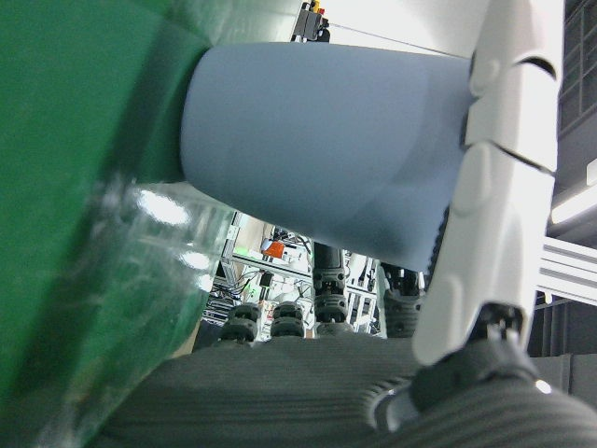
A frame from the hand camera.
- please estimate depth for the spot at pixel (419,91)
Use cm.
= 11.9
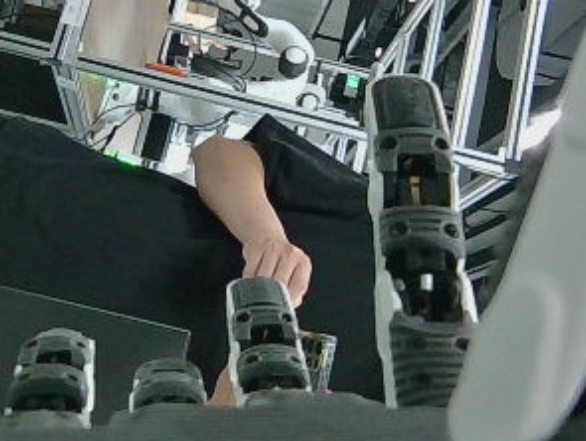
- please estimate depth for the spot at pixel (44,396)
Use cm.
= 19.7
